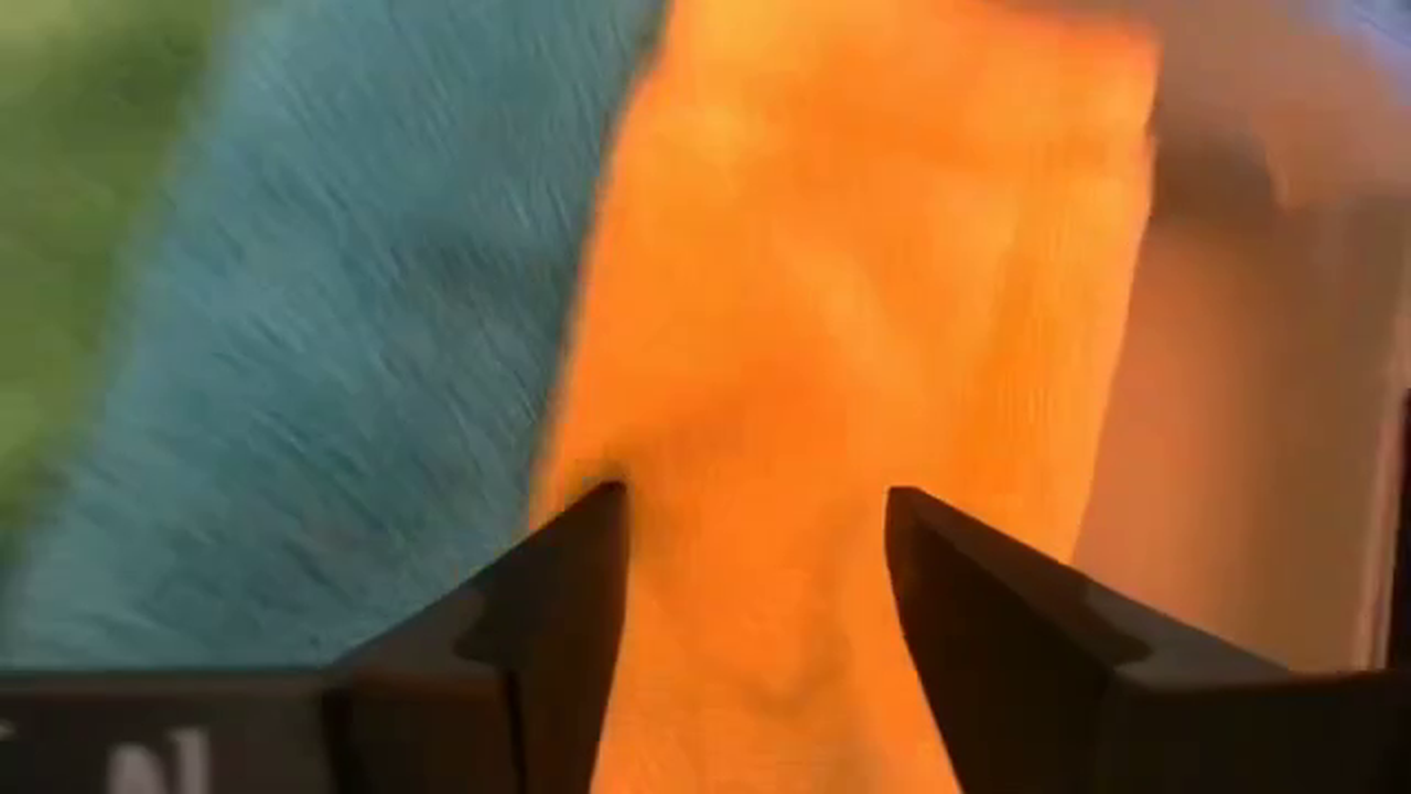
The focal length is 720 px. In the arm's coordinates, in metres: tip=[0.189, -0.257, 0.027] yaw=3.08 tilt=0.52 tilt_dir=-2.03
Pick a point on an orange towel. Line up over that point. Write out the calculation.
Orange towel: pixel (759, 660)
Going straight down, the gripper lands at: (770, 518)
Offset right in the picture ≈ -0.004 m
Offset up in the picture ≈ -0.018 m
Picture right, in the arm's axes = (cos(yaw), sin(yaw)) = (cos(3.08), sin(3.08)) = (-0.998, 0.062)
Picture up, in the arm's axes = (-sin(yaw), cos(yaw)) = (-0.062, -0.998)
Move = offset right × picture right + offset up × picture up = -0.004 × (-0.998, 0.062) + (-0.018) × (-0.062, -0.998) = (0.005, 0.018) m
Goal = tip + move = (0.189, -0.257) + (0.005, 0.018) = (0.194, -0.239) m
Length of the move = √(0.005² + 0.018²) = 0.019 m
Already lined up (within 0.02 m)? 0.019 < 0.02, so yes
